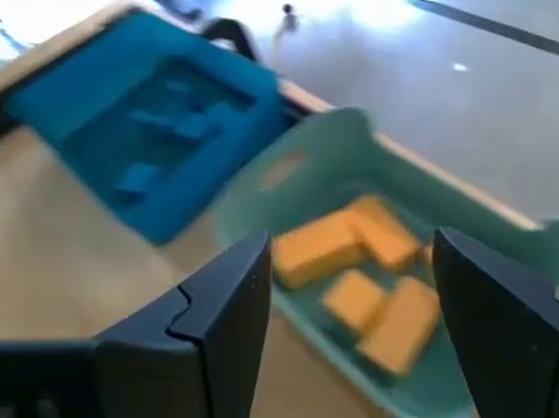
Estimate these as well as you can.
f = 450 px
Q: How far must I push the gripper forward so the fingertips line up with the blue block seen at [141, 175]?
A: 28.9 centimetres in the pointing direction.
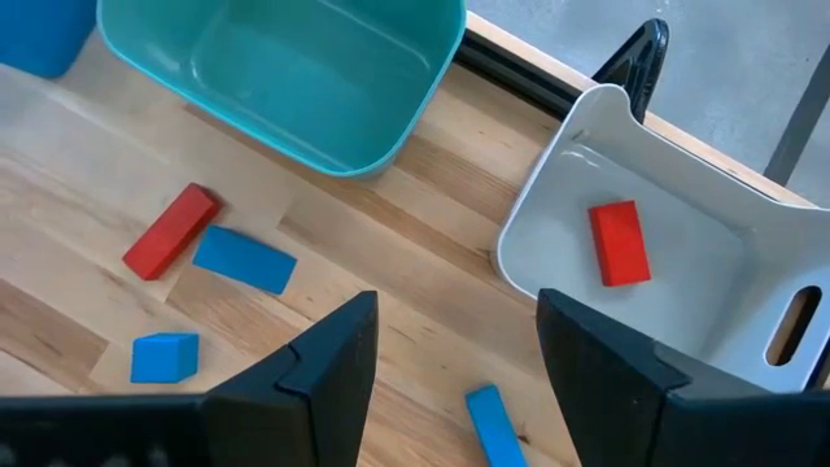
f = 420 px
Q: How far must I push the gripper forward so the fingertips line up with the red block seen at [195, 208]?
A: 19.8 centimetres in the pointing direction.
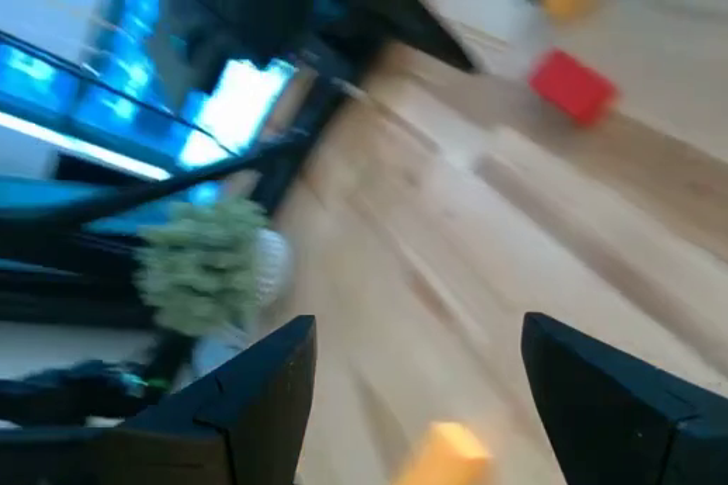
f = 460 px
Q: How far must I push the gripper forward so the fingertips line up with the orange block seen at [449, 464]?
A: 12.2 centimetres in the pointing direction.
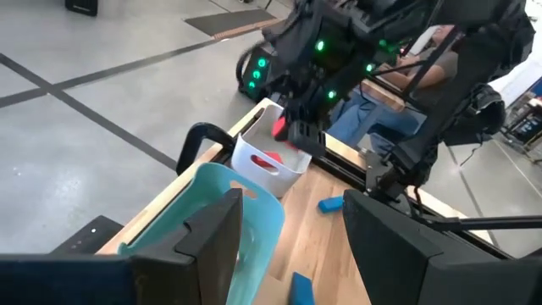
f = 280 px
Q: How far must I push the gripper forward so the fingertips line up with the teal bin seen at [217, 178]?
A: 28.6 centimetres in the pointing direction.
